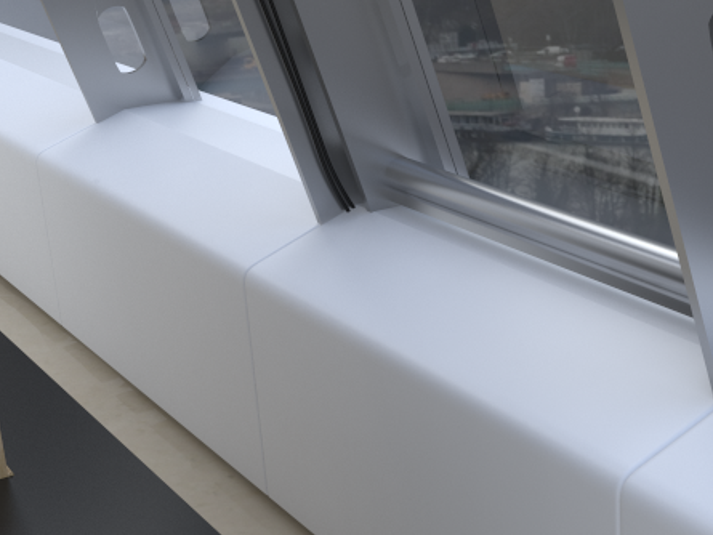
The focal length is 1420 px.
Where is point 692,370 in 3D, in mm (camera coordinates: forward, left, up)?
(2328, -559, -172)

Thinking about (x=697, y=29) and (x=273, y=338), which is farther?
(x=273, y=338)

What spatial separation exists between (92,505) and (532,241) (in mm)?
1355

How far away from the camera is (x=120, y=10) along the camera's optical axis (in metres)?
4.90

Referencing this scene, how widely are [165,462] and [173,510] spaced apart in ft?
7.06

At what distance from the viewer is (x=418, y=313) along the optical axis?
2828 mm

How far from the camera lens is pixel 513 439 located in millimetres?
2399

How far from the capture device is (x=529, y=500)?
239cm

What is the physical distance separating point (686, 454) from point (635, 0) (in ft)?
2.29

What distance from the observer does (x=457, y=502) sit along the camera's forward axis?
2623 mm

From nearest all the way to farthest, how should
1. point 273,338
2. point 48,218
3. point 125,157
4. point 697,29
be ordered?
point 697,29 → point 273,338 → point 125,157 → point 48,218

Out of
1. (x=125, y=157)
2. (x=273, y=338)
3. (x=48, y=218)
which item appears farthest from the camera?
(x=48, y=218)

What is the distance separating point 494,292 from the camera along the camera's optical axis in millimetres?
2791

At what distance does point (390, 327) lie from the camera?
282cm

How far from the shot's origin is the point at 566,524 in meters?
2.31

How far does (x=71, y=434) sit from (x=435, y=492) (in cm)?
94

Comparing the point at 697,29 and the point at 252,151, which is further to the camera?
the point at 252,151

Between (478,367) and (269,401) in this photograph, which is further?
(269,401)

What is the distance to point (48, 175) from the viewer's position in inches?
177

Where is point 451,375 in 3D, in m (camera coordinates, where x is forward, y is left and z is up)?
(2.59, -0.17, -0.20)

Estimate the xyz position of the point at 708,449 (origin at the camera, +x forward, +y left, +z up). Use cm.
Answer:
(214, -54, -28)

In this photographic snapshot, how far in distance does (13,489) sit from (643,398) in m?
1.04

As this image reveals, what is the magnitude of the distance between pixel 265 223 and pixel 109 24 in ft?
6.19
